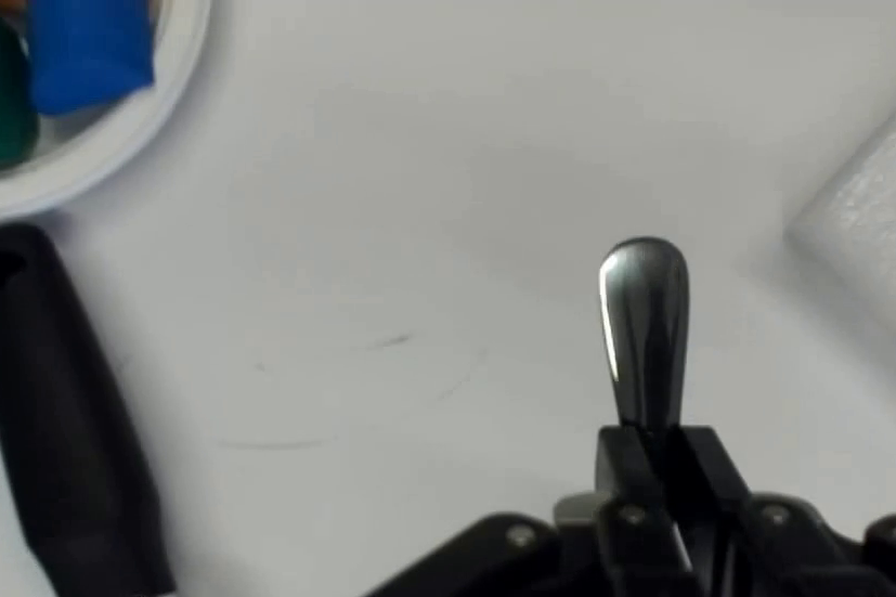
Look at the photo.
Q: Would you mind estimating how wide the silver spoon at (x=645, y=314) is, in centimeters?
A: 1.8cm
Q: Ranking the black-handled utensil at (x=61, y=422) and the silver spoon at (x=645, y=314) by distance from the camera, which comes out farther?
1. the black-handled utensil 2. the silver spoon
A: 1
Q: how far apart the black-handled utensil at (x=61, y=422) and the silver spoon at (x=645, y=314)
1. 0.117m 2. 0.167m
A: 2
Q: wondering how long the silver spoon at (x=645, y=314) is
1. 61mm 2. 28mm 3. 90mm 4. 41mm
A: 4
